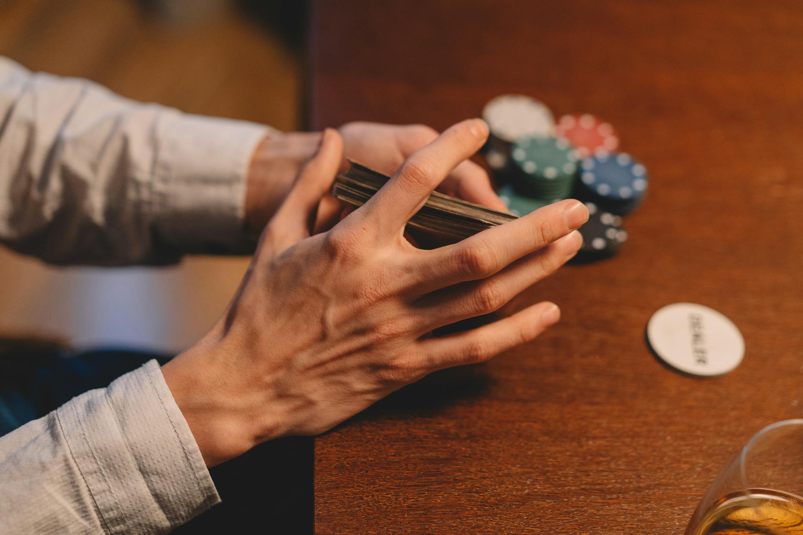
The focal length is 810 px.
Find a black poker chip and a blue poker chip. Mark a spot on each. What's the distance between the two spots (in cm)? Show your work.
Black poker chip: pixel (600, 235), depth ≈ 43.4 cm
Blue poker chip: pixel (612, 180), depth ≈ 45.6 cm
Gap across the image ≈ 3.4 cm
Depth gap = 45.6 - 43.4 = 2.2 cm
Straight-line distance = sqrt(gap across the image^2 + depth gap^2) = sqrt(3.4^2 + 2.2^2) = 4.0 cm
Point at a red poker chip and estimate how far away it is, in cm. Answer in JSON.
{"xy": [588, 133], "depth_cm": 49.8}
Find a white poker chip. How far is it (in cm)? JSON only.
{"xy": [695, 339], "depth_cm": 40.1}
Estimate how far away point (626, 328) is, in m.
0.408
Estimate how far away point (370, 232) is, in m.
0.355
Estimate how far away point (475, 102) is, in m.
0.516
